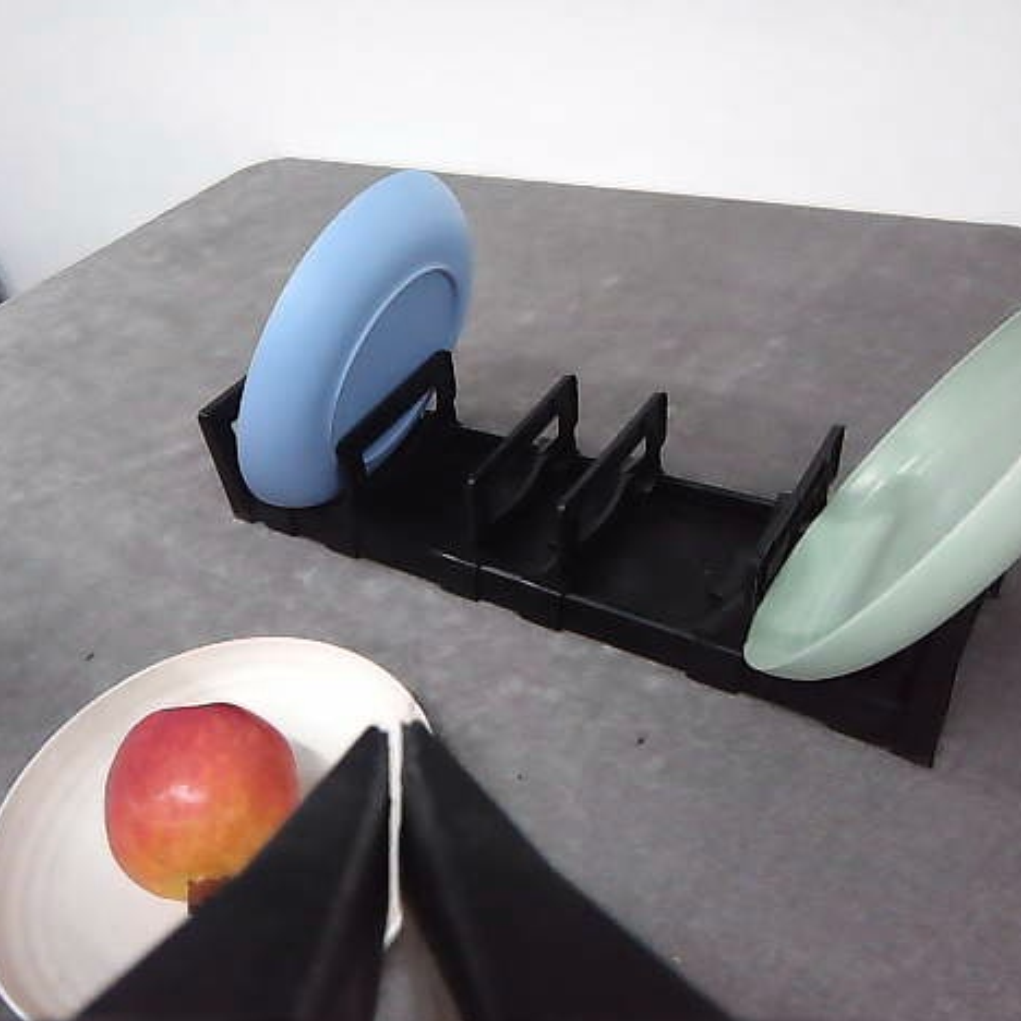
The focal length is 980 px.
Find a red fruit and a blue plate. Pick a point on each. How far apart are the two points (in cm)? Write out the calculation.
Red fruit: pixel (201, 779), depth ≈ 37.5 cm
Blue plate: pixel (376, 295), depth ≈ 48.1 cm
Offset in the image plane ≈ 21.8 cm
Depth offset = 48.1 − 37.5 = 10.6 cm
Total distance = √(offset in the image plane² + depth offset²) = √(21.8² + 10.6²) = 24.2 cm
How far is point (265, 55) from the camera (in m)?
1.05
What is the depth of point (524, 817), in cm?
41.9
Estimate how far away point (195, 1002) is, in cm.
6.9
